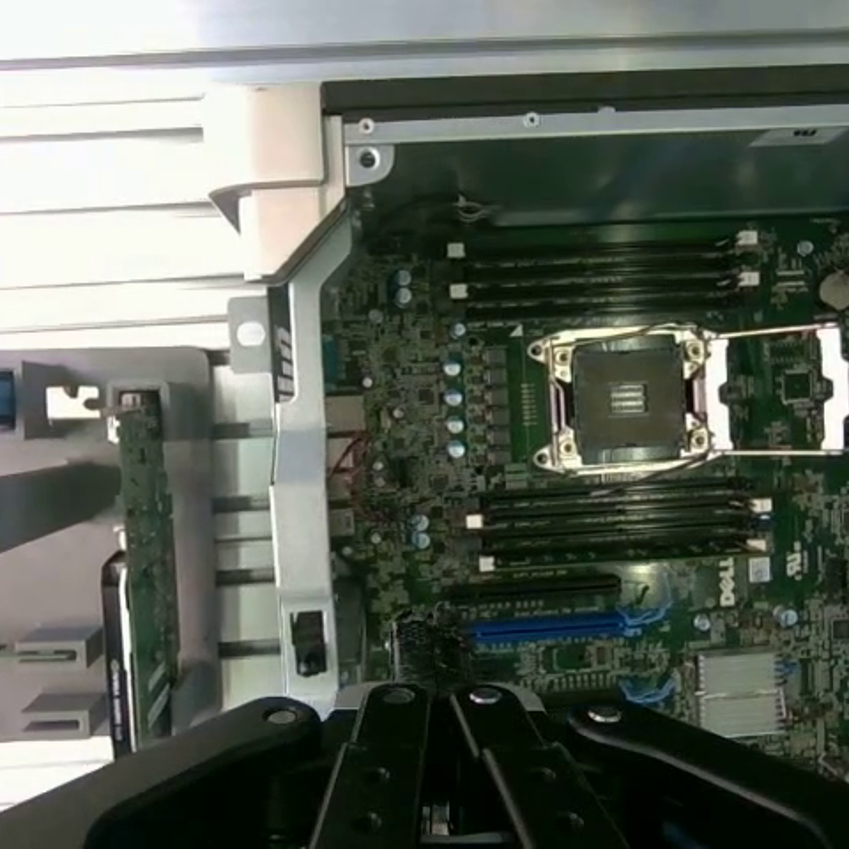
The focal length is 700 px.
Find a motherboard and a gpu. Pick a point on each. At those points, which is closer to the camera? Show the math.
Motherboard: at (515, 372), depth: about 36.0 cm
Gpu: at (147, 568), depth: about 31.2 cm
Comparison: 31.2 < 36.0
Closer to the camera: gpu
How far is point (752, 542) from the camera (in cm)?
34.9
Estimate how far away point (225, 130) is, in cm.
20.6
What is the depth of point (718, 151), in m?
0.25
